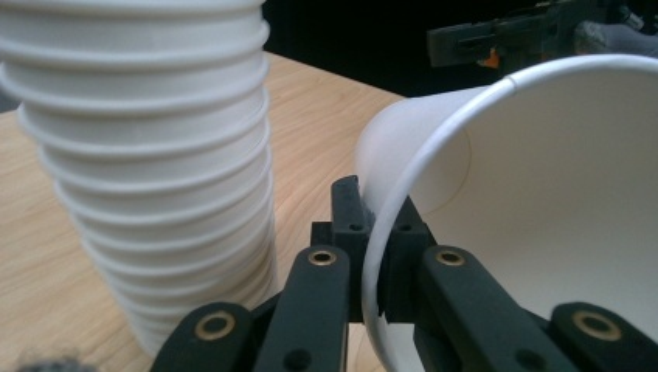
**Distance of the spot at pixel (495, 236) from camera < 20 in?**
yes

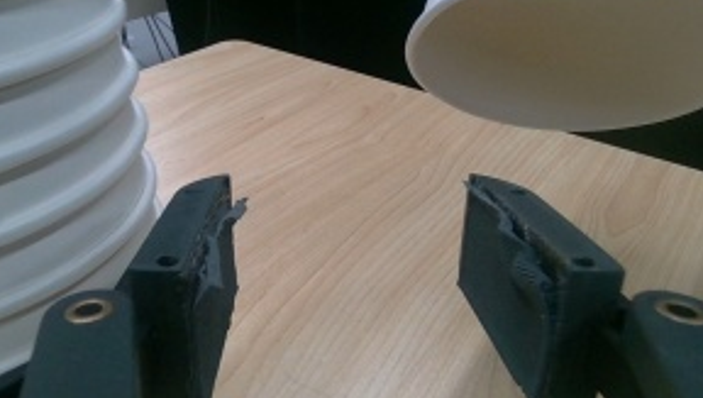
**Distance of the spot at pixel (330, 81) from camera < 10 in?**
no

